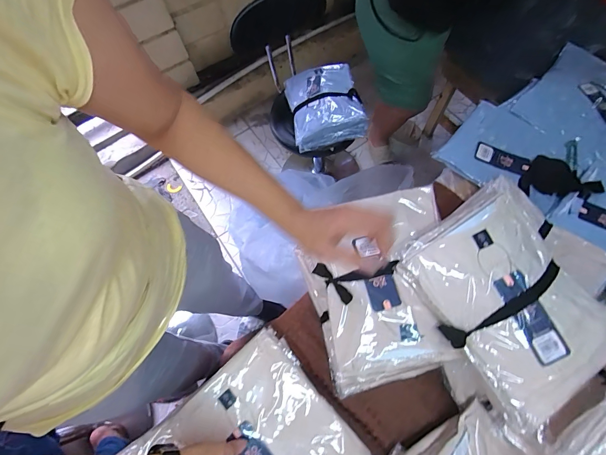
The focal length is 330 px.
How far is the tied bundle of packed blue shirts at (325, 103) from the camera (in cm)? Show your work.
Edges: (314, 68), (334, 145)
True size ≈ 26.0 cm
Size in pixels = √((334 − 314)² + (145 − 68)²) = 80 px
Distance from the camera = focal length × true size ÷ size in pixels = 330 × 26.0 ÷ 80 = 107.2 cm
